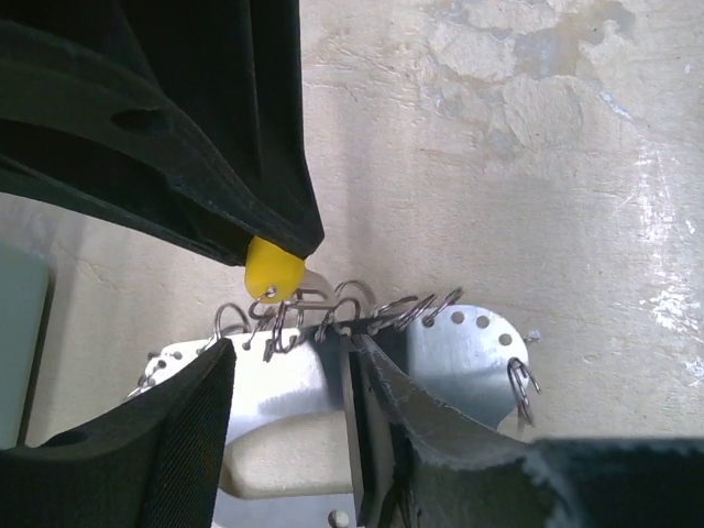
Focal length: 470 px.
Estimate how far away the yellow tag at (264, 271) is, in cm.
14.3
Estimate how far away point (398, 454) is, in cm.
6.9
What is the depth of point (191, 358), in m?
0.214
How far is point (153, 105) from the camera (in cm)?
7.3
